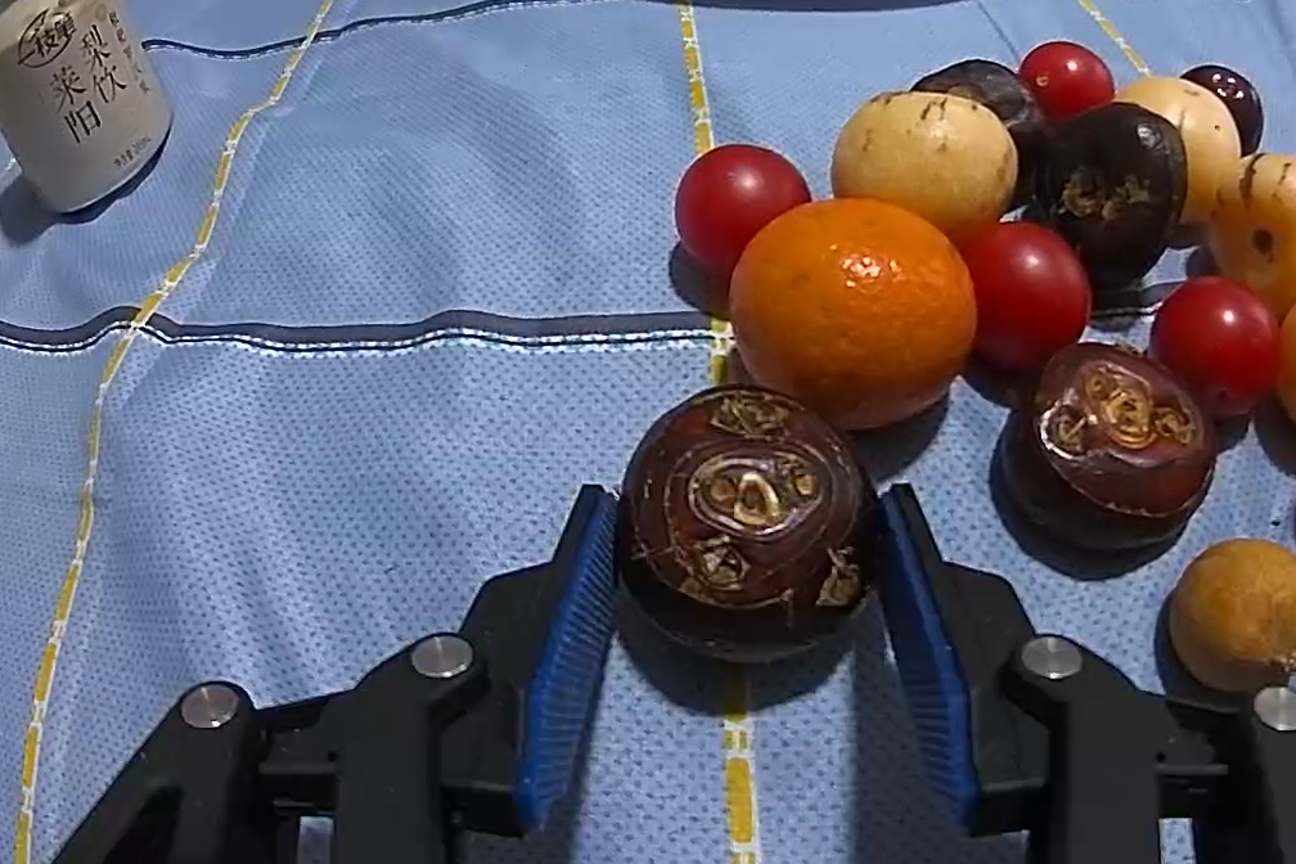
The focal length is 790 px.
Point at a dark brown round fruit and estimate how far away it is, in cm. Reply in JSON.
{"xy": [743, 502], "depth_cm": 10.9}
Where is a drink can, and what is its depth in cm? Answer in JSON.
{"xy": [108, 125], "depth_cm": 20.1}
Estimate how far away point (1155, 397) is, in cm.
13.1
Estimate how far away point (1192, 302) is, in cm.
14.2
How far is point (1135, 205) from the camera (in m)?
0.154
